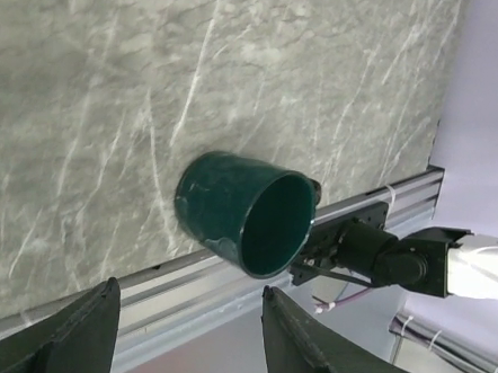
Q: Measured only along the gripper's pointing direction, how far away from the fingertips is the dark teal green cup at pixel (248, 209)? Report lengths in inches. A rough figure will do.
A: The dark teal green cup at pixel (248, 209): 5 inches.
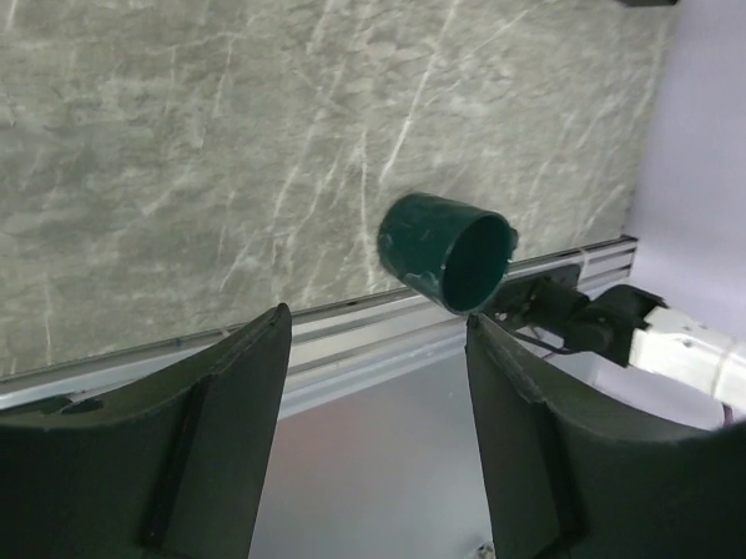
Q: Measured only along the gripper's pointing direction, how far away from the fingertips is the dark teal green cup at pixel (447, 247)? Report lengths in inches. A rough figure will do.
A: The dark teal green cup at pixel (447, 247): 6 inches.
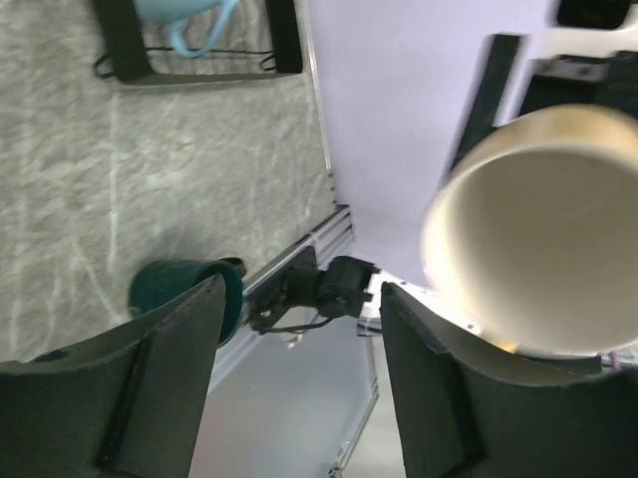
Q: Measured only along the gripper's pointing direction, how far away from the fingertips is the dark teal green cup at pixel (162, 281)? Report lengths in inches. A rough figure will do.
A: The dark teal green cup at pixel (162, 281): 5 inches.
